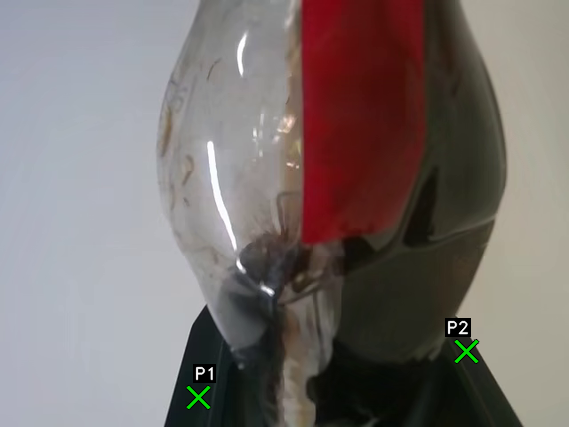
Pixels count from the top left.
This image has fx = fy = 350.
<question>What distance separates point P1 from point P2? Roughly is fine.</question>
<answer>0.05 meters.</answer>
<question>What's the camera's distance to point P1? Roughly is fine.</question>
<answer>0.06 meters.</answer>
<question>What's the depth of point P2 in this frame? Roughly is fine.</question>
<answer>0.07 meters.</answer>
